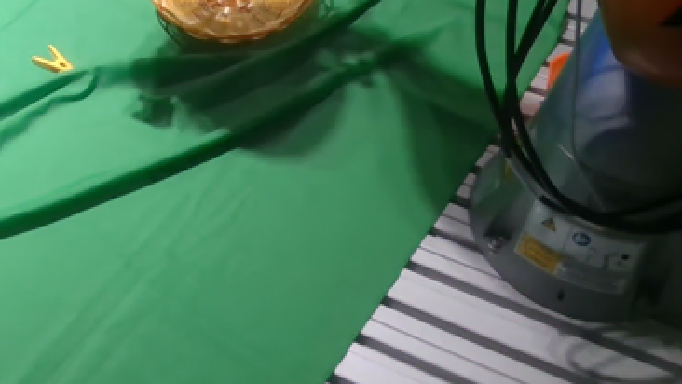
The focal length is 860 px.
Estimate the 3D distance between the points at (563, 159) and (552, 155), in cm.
1.1
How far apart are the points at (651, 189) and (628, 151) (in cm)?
3.3
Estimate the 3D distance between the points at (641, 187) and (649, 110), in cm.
13.2
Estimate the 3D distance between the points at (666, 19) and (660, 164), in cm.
19.6
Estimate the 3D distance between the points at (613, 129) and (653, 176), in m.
0.044
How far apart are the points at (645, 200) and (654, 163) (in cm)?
3.2
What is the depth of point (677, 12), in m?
0.490
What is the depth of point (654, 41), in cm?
50.5
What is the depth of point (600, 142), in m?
0.662
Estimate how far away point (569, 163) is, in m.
0.681
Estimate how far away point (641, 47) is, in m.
0.513
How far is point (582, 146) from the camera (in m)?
0.670
